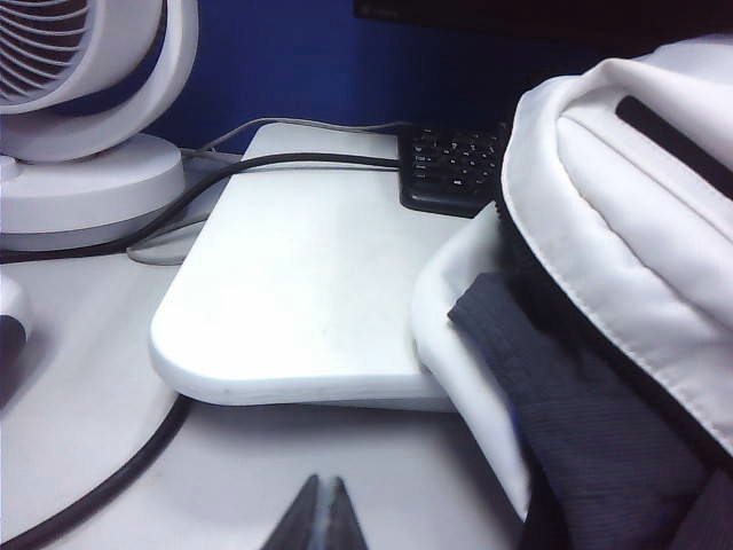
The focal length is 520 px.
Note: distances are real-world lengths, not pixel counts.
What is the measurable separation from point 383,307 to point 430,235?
0.115 meters

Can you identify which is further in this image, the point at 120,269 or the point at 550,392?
the point at 120,269

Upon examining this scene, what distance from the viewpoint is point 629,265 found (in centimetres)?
19.5

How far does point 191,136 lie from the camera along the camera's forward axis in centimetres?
65.7

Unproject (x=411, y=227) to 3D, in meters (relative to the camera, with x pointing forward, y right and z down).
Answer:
(0.419, 0.029, -0.040)

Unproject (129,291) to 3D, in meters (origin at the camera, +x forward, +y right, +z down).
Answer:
(0.386, -0.182, 0.011)

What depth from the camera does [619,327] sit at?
19.9 cm

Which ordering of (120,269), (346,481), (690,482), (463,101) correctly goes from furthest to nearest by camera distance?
1. (463,101)
2. (120,269)
3. (346,481)
4. (690,482)

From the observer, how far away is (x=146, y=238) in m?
0.448

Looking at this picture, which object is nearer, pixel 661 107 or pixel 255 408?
pixel 661 107

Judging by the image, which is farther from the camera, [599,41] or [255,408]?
[599,41]

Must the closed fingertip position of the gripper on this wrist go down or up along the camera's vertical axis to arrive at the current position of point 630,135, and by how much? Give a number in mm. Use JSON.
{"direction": "up", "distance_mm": 94}

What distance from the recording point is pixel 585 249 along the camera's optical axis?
200 millimetres

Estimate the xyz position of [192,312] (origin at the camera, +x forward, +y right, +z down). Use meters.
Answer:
(0.290, -0.102, 0.020)

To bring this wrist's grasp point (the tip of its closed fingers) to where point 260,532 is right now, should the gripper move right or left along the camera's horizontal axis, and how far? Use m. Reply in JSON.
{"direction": "left", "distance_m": 0.043}

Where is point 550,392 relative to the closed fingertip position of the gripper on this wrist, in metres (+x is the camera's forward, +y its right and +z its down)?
(0.118, 0.080, 0.009)

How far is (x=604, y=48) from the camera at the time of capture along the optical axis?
503 mm

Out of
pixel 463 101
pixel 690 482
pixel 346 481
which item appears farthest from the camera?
pixel 463 101

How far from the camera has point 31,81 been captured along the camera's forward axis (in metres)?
0.381

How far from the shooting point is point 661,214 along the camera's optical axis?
19.2 cm

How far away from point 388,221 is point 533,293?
0.200 meters

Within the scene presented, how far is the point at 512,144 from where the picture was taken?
242mm

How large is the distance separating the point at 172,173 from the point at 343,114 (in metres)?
0.249

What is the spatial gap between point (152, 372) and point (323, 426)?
0.367 feet

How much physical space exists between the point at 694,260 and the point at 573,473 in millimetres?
89

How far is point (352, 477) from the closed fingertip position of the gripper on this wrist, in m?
0.185

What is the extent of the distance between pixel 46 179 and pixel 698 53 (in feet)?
1.458
